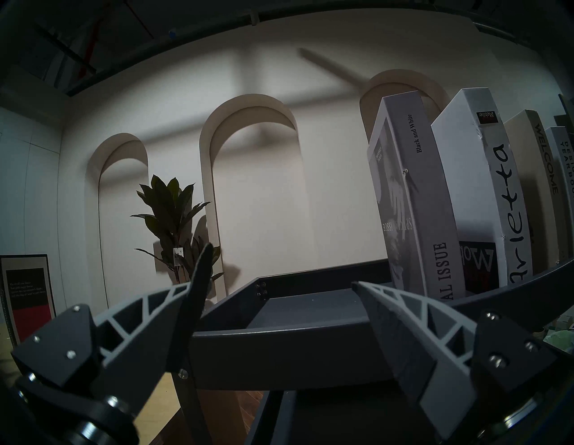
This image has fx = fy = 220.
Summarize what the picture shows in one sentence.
A wide-angle view past two gripper fingers shows a dark tray-like shelf with several thick books on the right, a leafy plant on the left, and a pale wall with arched niches behind.
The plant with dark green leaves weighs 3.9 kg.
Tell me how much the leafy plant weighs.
The leafy plant weighs 3.9 kg.
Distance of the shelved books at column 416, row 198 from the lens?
About 203 millimetres.
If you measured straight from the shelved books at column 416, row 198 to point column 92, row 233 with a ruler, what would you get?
About 2595 millimetres.
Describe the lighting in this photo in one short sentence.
The lighting is dim, with shadows cast on the pale wall and dark corners around the edges.
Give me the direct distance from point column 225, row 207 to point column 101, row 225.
About 1352 millimetres.
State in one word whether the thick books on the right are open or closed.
Closed
